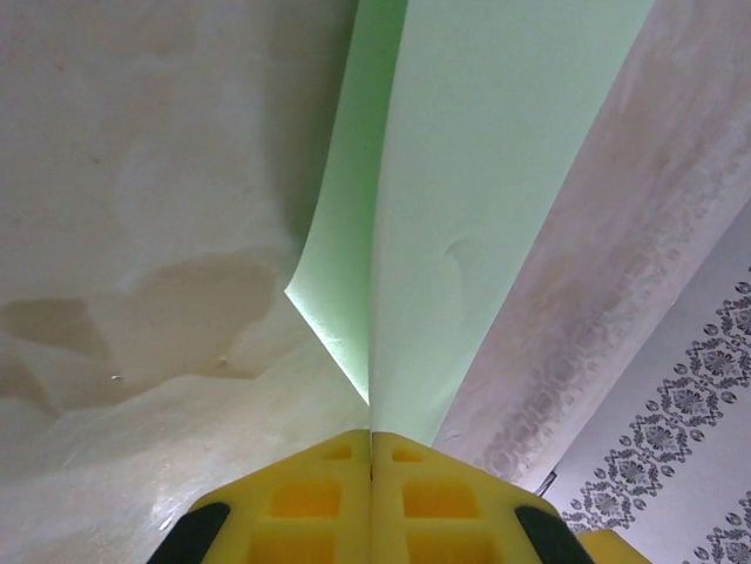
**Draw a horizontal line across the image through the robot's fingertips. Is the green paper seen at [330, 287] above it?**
Yes.

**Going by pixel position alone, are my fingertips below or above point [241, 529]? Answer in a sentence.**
In the photo, the fingertips are above point [241, 529].

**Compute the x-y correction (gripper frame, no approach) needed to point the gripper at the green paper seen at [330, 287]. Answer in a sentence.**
In the plane perpendicular to the gripper's axis, the tool must move to align with the green paper seen at [330, 287] by 8 millimeters left and 32 millimeters up.

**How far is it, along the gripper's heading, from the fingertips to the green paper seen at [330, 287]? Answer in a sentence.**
For the fingertips to be even with the green paper seen at [330, 287], the arm must advance 13 millimeters.

